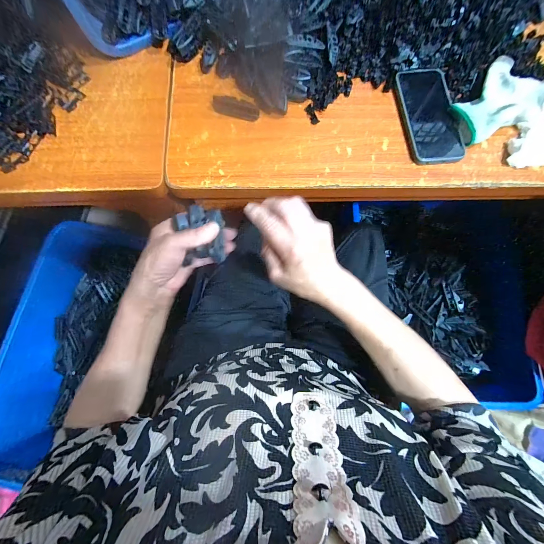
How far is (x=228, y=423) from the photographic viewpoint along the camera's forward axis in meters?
0.22

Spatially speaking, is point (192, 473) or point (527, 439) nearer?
point (192, 473)

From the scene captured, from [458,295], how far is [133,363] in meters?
0.81

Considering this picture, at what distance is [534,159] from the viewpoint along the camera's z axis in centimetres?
39.9

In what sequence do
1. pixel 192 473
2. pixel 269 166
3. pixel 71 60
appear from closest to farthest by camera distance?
1. pixel 192 473
2. pixel 269 166
3. pixel 71 60

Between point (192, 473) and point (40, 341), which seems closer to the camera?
point (192, 473)

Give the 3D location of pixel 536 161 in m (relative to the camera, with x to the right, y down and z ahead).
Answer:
(0.403, -0.168, 0.401)

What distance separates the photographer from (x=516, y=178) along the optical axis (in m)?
0.40

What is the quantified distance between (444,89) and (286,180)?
0.31 metres

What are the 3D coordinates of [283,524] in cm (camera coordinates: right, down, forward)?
(0.7, 15.3, 15.9)

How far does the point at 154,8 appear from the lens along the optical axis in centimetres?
41.7

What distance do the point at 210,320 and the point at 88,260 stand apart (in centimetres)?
58.1

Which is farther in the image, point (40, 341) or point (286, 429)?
point (40, 341)

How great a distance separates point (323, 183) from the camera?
15.38 inches

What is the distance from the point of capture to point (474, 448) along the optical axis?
9.50 inches

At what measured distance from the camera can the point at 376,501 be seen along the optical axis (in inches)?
7.10

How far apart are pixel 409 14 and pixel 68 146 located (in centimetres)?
57.6

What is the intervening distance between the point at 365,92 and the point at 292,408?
0.48 m

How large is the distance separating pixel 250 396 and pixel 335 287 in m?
0.16

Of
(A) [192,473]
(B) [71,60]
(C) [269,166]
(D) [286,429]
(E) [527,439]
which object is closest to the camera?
(A) [192,473]

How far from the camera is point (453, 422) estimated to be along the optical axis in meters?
0.28

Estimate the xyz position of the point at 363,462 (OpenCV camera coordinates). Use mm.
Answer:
(71, 149, 205)

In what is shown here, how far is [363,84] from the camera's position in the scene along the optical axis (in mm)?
435
